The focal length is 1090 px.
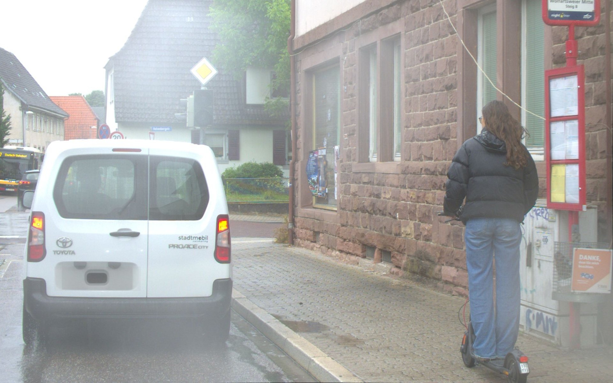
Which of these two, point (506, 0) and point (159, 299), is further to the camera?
point (506, 0)

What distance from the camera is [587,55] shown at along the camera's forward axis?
8164mm

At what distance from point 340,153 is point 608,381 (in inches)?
434

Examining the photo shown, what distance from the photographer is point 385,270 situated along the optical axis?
14.6m

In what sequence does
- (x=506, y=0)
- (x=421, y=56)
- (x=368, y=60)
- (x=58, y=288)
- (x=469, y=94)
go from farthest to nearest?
(x=368, y=60)
(x=421, y=56)
(x=469, y=94)
(x=506, y=0)
(x=58, y=288)

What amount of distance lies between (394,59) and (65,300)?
7.10 m

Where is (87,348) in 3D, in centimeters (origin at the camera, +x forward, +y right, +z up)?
(903, -179, -132)

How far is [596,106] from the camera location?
8.81 m

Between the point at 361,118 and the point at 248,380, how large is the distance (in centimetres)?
788

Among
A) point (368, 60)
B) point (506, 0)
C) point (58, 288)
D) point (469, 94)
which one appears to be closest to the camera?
point (58, 288)

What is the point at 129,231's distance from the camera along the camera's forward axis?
884 centimetres

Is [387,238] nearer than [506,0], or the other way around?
[506,0]

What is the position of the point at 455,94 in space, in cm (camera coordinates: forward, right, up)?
(1203, 166, 101)

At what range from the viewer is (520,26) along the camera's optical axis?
1049cm

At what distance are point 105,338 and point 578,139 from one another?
402 centimetres

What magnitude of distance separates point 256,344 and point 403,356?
5.67 ft

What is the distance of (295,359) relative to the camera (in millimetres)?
9055

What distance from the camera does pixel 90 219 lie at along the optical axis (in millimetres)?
8964

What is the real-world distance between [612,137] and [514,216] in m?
1.94

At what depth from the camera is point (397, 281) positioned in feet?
44.5

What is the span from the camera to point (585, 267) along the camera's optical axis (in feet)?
25.9

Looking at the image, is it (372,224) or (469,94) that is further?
(372,224)

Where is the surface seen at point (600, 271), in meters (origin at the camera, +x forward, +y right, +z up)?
(7.90, 2.14, -0.60)
